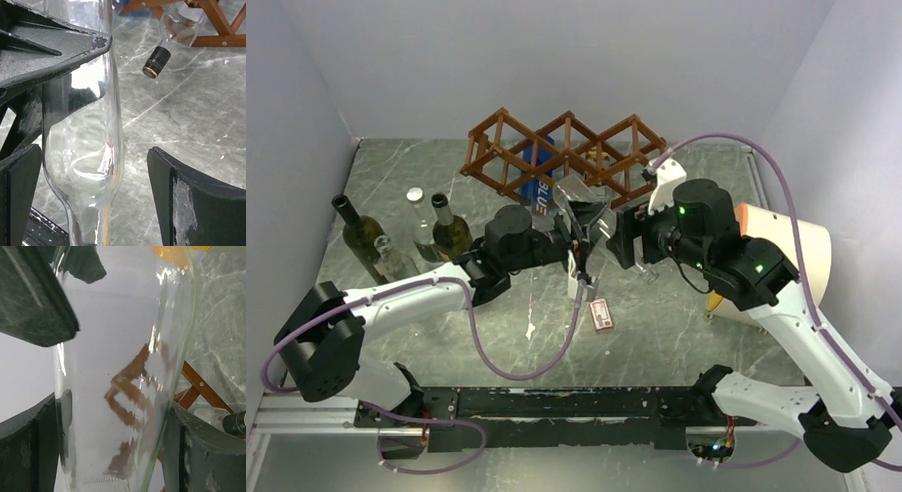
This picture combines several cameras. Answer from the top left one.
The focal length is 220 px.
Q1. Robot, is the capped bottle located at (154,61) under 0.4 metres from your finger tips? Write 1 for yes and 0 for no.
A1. 1

